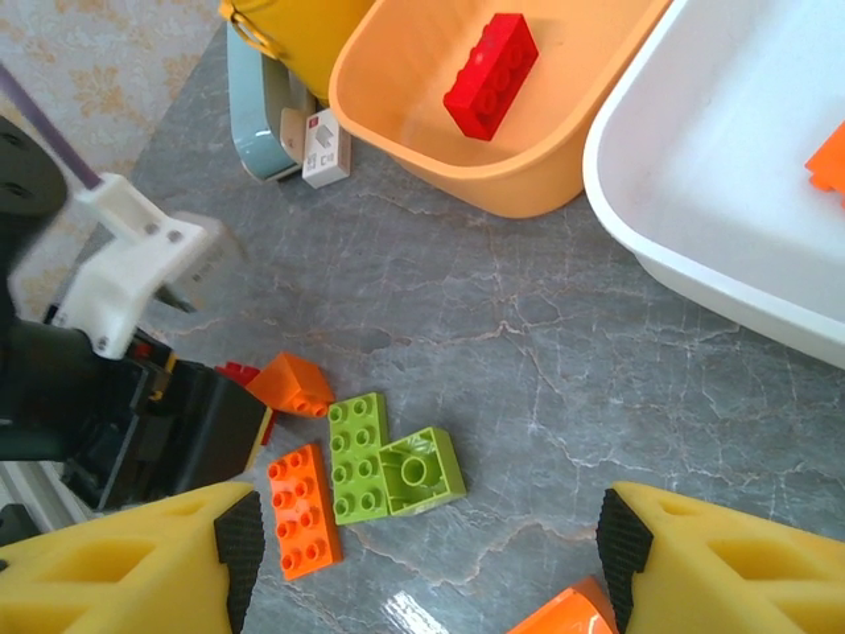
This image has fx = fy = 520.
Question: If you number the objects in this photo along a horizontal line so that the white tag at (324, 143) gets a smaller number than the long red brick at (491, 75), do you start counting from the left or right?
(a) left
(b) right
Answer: a

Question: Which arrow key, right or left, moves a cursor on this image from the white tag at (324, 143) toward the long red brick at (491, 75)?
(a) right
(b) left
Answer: a

